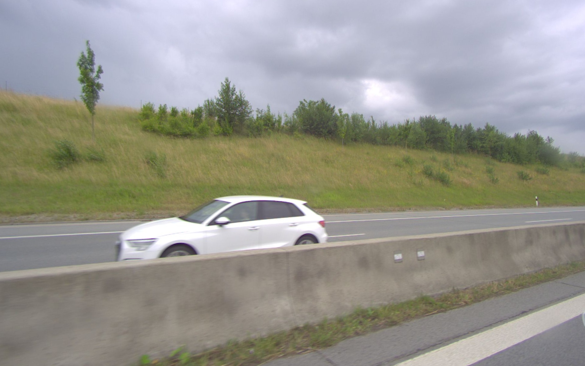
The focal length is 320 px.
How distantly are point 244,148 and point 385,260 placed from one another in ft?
79.5

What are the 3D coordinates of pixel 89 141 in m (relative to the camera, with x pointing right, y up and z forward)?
(-14.18, 2.76, 22.03)

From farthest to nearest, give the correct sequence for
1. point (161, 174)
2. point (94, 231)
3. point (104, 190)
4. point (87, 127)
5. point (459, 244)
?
1. point (87, 127)
2. point (161, 174)
3. point (104, 190)
4. point (94, 231)
5. point (459, 244)

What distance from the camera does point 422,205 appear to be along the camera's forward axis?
26.1m

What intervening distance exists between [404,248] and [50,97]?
33991 millimetres

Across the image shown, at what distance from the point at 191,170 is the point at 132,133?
7.78 metres

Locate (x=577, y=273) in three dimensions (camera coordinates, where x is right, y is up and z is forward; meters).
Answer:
(5.09, -1.54, 5.68)

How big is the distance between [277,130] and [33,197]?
26.7m

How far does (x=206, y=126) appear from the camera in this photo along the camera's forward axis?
29744mm

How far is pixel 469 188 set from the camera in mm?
35223

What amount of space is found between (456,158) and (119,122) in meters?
43.0

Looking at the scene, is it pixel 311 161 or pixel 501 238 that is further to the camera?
pixel 311 161

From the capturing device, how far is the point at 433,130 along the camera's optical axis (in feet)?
175

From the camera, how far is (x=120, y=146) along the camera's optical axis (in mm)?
22402

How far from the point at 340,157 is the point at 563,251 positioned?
27507 millimetres

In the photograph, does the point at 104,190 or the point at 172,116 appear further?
the point at 172,116

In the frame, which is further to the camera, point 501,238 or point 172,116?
point 172,116

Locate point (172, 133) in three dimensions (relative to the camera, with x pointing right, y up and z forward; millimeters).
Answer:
(-10699, 4196, 28188)

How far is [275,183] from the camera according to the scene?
23.3m

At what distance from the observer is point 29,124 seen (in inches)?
883

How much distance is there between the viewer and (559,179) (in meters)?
50.4

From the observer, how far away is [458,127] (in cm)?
5774

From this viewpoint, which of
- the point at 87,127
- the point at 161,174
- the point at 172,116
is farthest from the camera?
the point at 172,116
